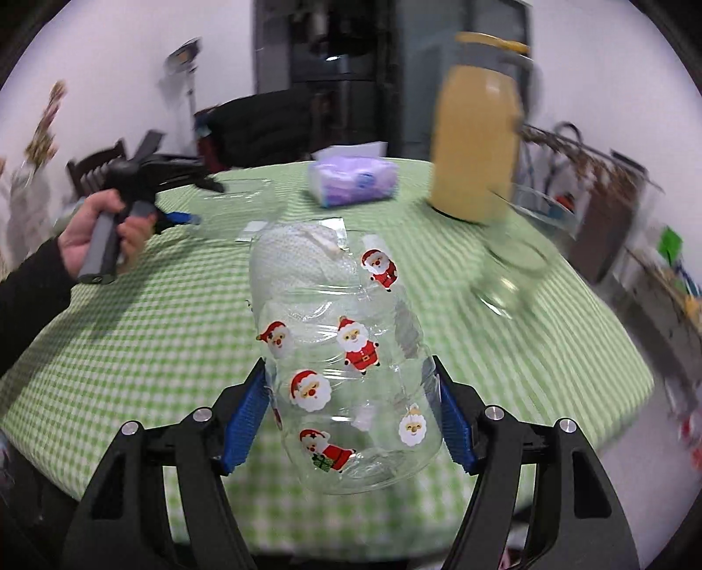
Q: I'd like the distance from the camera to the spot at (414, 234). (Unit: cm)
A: 34.7
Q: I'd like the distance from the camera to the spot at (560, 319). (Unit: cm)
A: 21.6
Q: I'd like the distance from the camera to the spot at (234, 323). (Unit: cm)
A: 22.4
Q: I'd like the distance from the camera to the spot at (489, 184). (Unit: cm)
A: 34.4
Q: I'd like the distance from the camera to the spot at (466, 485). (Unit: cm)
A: 11.8
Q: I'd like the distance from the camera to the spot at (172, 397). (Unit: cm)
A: 16.1
